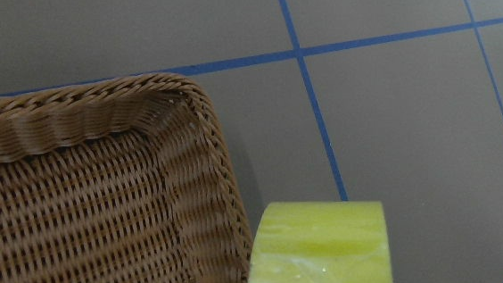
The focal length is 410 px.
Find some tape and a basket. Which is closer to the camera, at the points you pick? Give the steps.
Tape: pixel (322, 257), depth ~ 14.6 cm
Basket: pixel (123, 224), depth ~ 32.0 cm
Depths: 14.6 < 32.0
Answer: tape
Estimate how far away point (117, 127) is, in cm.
32.8
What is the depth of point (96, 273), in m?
0.304
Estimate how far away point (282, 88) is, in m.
0.460
